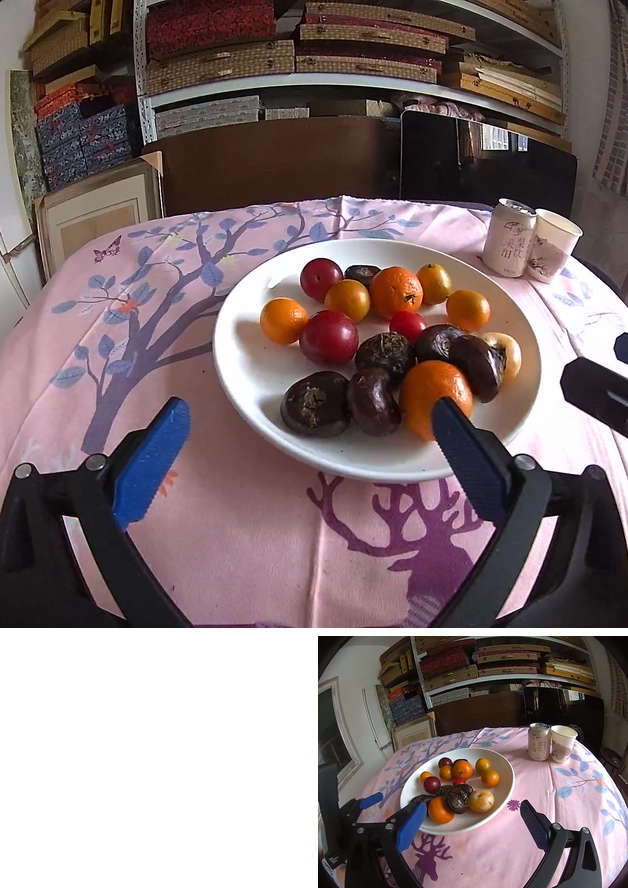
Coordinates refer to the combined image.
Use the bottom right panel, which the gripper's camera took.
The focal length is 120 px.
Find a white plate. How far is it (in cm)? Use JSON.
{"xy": [504, 760], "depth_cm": 26.2}
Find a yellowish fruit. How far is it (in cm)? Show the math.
Pixel: (481, 801)
Edges: (469, 801), (494, 801)
Apparent span = 494 - 469 = 25 px
Real span ≈ 4.0 cm
Distance = focal length · real span / apparent span = 120 · 4.0 / 25 = 19.2 cm
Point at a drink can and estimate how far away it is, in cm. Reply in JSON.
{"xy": [539, 742], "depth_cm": 25.3}
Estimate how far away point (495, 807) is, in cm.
17.7
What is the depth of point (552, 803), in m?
0.18
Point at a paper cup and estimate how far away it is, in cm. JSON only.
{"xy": [562, 743], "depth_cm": 21.7}
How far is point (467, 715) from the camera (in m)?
1.03
